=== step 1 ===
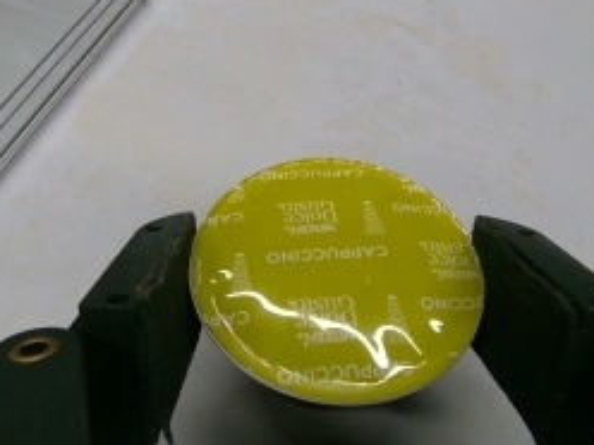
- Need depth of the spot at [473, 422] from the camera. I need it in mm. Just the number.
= 119
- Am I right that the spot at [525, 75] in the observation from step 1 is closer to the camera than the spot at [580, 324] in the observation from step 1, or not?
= no
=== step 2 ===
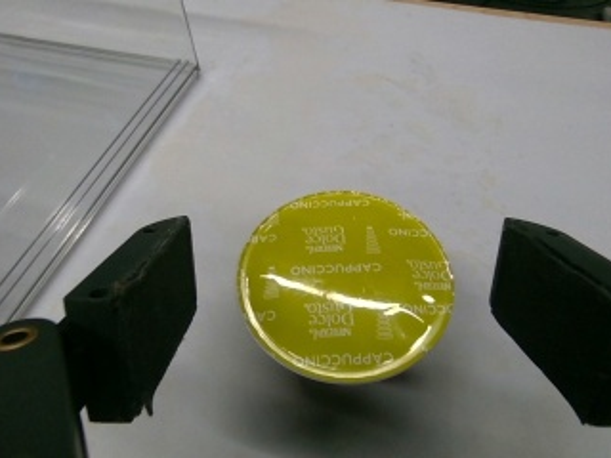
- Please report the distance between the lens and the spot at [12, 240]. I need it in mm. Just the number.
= 156
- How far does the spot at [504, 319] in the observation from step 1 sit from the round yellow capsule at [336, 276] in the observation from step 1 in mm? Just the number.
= 28
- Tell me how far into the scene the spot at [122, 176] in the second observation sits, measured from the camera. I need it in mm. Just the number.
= 173
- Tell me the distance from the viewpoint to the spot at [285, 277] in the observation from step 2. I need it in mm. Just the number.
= 102
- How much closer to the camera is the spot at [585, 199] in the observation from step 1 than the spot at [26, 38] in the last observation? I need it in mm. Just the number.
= 77
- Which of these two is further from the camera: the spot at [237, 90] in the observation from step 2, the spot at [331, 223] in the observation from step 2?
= spot at [237, 90] in the observation from step 2
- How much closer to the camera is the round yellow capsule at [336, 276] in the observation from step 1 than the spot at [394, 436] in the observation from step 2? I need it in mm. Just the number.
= 30
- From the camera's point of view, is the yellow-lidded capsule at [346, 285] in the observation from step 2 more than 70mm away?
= yes
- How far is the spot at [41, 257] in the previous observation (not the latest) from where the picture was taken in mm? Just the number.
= 136
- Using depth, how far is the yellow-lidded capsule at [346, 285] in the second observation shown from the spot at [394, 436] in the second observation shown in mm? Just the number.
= 50
